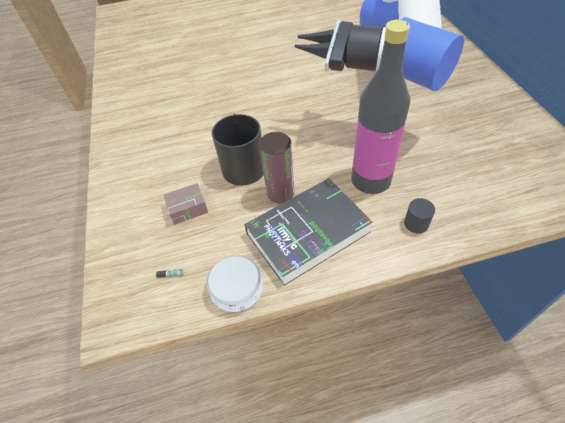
the depth at the mug located at (239,158) in cm?
Answer: 70.7
The cylinder located at (419,215) — depth in cm?
Answer: 64.5
Can you tell me whether the can located at (277,166) or the point at (11,213) is closer to the camera?
Answer: can located at (277,166)
